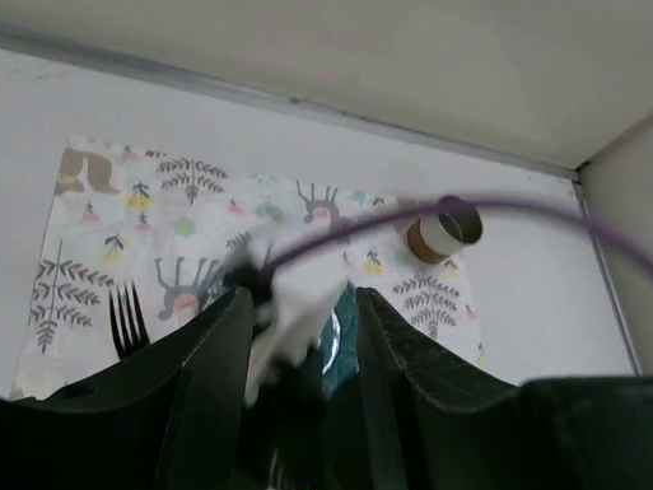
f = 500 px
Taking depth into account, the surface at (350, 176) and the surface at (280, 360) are 51.3 centimetres apart.
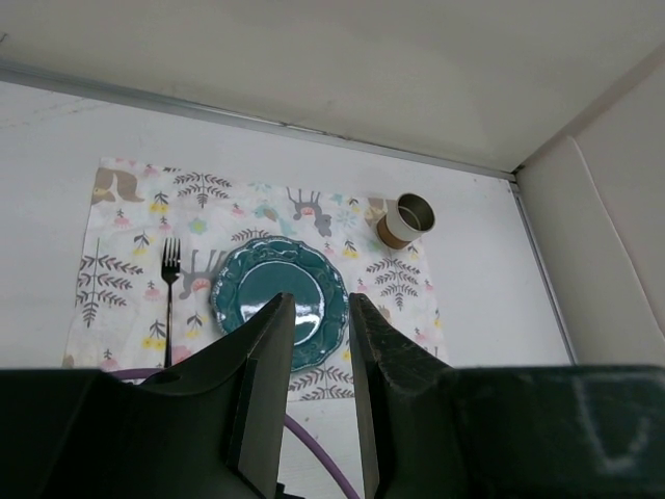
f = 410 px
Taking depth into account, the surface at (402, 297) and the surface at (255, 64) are 45.2 centimetres apart.
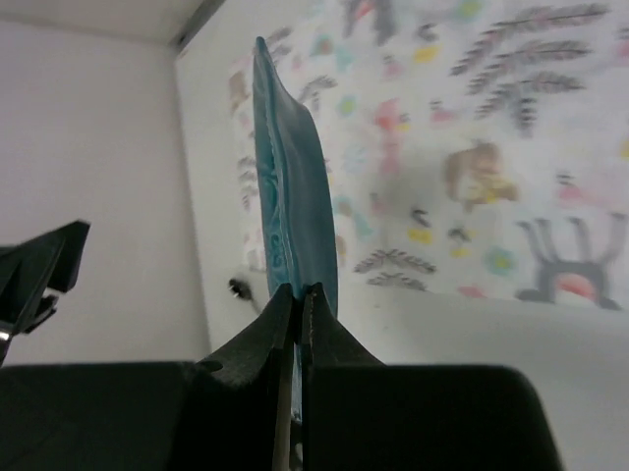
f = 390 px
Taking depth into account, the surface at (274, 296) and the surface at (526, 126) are 27.5 centimetres apart.
